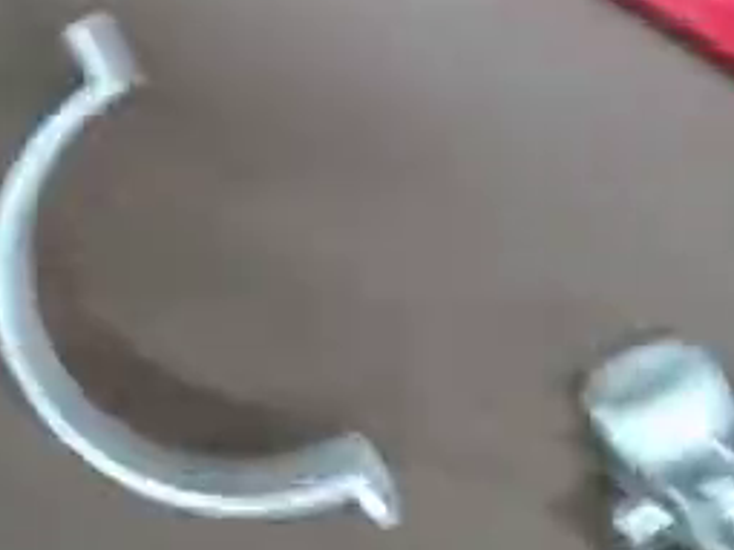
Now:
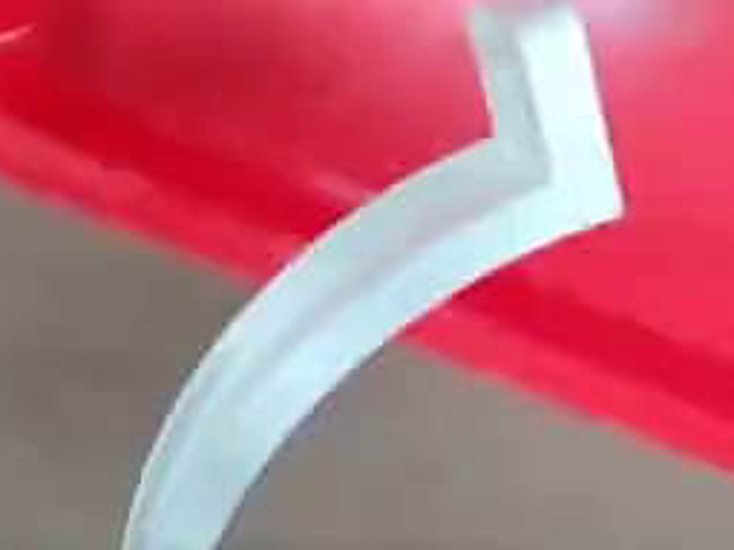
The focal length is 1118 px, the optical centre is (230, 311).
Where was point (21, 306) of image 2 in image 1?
out of view
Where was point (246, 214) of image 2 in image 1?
out of view
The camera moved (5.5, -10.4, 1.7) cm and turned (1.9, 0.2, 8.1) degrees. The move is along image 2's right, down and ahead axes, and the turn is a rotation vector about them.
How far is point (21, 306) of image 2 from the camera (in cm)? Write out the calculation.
Match in image 1: out of view, so can't triangulate
Depth ≈ 32.9 cm
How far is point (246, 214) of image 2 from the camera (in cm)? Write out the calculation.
Match in image 1: out of view, so can't triangulate
Depth ≈ 29.9 cm
